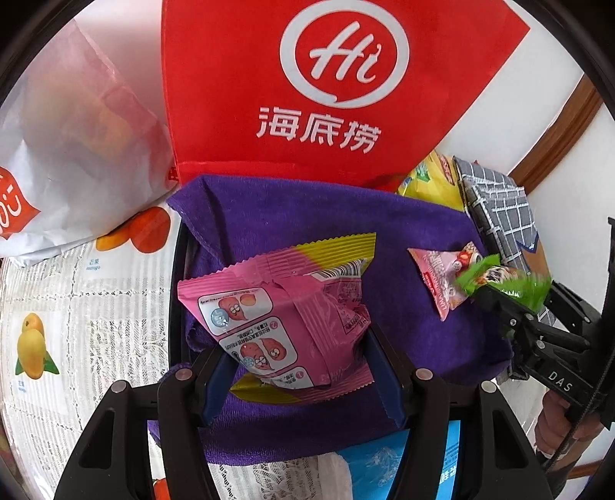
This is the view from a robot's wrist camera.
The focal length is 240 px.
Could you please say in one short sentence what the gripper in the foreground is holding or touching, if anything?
It is holding a shiny, pink and yellow snack packet.
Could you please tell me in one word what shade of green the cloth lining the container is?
Purple
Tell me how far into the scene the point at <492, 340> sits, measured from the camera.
~20.0 cm
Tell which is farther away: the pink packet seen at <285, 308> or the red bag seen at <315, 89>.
the red bag
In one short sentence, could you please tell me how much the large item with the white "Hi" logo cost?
I'm sorry, but the photo doesn't show how much it cost.
